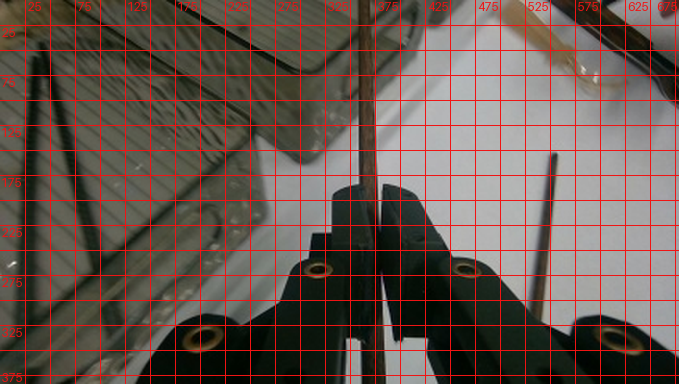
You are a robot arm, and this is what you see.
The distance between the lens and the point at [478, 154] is 24.6 centimetres.
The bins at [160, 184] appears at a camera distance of 21.0 centimetres.
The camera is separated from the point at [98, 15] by 25.3 centimetres.
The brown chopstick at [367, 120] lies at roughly 11.2 centimetres from the camera.
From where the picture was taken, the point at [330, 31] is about 29.6 centimetres away.
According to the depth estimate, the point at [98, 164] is 21.4 centimetres from the camera.
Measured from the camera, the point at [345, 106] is 21.9 centimetres away.
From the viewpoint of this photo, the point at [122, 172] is 21.2 centimetres away.
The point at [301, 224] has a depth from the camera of 20.9 centimetres.
